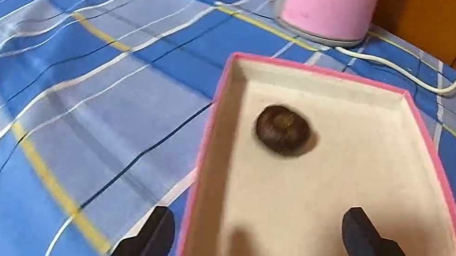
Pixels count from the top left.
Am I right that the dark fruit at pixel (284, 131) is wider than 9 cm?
No
